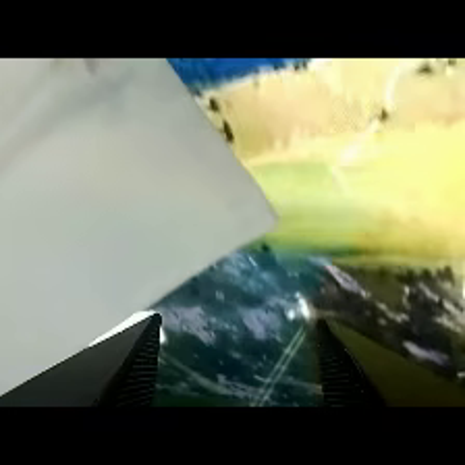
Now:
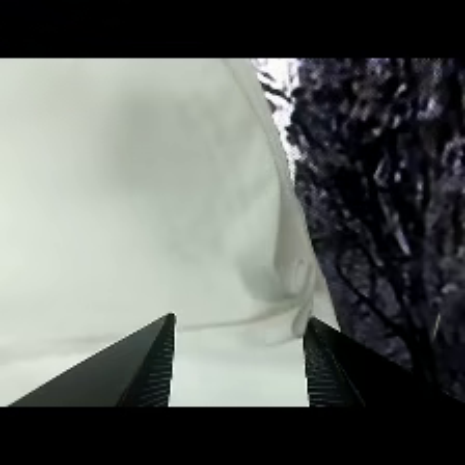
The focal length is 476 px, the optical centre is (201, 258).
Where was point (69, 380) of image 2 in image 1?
on the gripper
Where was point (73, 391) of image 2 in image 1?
on the gripper
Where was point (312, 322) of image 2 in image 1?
on the gripper
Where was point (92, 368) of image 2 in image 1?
on the gripper
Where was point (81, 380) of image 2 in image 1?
on the gripper
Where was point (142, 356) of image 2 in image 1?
on the gripper
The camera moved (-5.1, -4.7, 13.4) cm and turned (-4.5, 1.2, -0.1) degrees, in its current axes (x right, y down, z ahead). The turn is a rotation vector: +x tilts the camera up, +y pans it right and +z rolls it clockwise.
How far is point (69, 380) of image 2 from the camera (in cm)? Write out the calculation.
In image 1: it moves with the camera, so can't triangulate
Estimated depth ~ 11.3 cm
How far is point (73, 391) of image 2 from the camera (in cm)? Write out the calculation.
In image 1: it moves with the camera, so can't triangulate
Estimated depth ~ 10.7 cm
